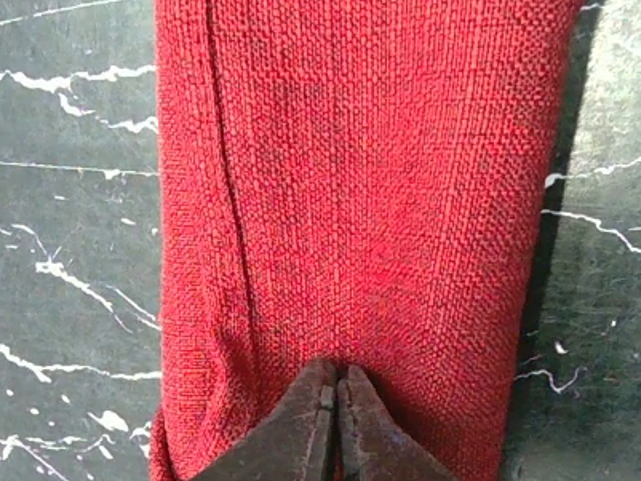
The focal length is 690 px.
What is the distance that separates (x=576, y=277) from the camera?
0.427ft

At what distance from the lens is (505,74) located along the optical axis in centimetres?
11.5

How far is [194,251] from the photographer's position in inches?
5.96

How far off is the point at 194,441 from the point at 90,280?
5.6 cm

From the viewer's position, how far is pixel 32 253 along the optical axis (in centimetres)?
19.4

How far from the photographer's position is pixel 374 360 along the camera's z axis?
0.137 m

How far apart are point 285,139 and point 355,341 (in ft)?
0.141

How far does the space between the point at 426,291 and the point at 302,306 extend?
0.031 m

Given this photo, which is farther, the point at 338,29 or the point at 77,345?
the point at 77,345

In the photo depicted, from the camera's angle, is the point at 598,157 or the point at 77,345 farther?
the point at 77,345

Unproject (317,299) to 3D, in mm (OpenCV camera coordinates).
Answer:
(-1, 13, 144)

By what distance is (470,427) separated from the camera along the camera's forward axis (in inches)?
5.03

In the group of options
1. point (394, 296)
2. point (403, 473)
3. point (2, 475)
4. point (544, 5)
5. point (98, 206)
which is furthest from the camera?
point (2, 475)

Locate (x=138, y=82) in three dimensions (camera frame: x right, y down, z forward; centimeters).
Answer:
(-4.3, -3.7, 16.8)

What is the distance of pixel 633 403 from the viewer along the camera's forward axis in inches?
5.08

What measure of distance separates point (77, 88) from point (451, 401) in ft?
0.390

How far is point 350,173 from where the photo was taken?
138 millimetres

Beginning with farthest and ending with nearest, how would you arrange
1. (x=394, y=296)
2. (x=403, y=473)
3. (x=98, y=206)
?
1. (x=98, y=206)
2. (x=394, y=296)
3. (x=403, y=473)

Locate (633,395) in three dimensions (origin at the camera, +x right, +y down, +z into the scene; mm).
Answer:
(60, 30, 129)

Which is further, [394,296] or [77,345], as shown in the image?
[77,345]

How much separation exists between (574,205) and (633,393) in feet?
0.125

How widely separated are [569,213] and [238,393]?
0.078m

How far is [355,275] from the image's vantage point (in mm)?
140
